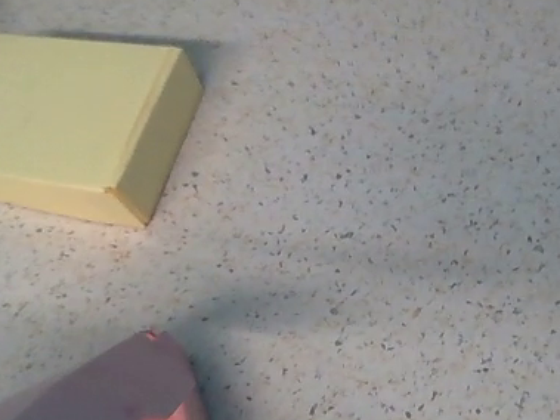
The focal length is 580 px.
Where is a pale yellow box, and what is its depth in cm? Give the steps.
Pixel: (55, 124)
Opposite edges: (44, 211), (76, 41)
Apparent span = sqrt((76 - 44)^2 + (211 - 41)^2) = 173 px
Real span: about 11.0 cm
Distance from the camera = focal length * real span / apparent span = 580 * 11.0 / 173 = 36.9 cm
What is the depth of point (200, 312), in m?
0.326
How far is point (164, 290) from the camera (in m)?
0.336
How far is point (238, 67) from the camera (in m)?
0.386
